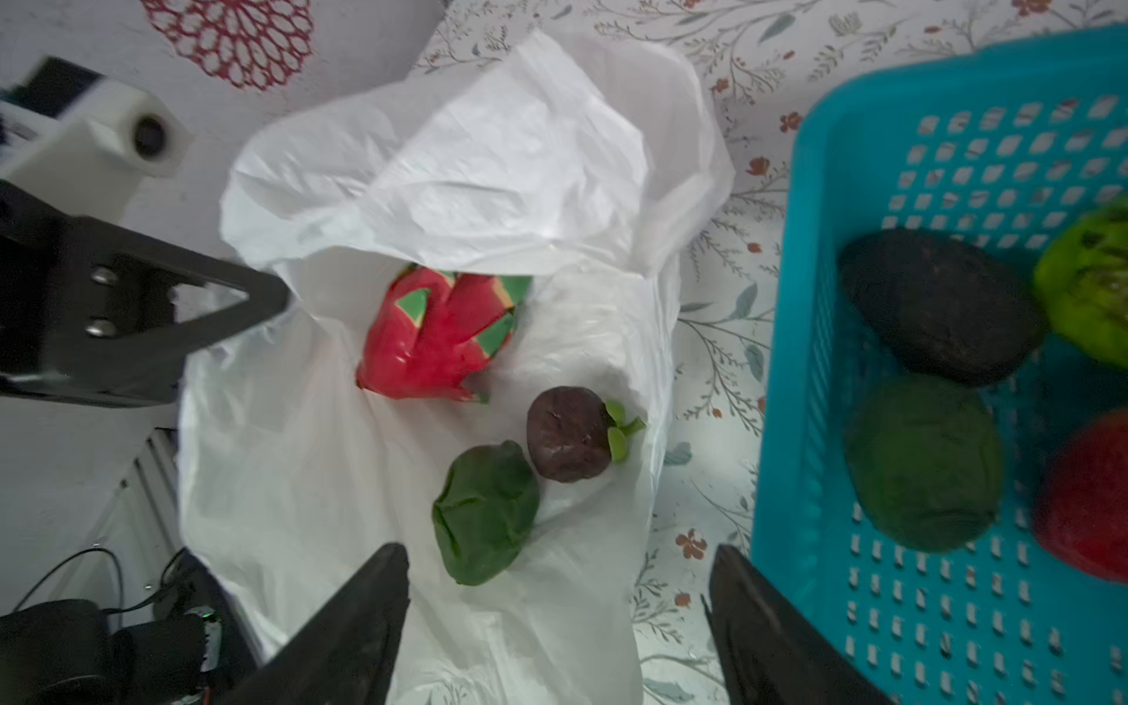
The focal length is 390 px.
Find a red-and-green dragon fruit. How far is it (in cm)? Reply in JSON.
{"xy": [439, 329], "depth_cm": 27.3}
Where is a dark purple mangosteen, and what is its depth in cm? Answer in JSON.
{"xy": [567, 433], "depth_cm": 23.9}
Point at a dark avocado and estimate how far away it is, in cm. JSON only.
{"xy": [940, 306], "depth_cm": 18.5}
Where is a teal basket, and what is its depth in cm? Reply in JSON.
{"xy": [794, 306], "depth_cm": 16.0}
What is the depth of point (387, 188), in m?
0.15
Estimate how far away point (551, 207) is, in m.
0.14
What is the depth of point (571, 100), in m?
0.13
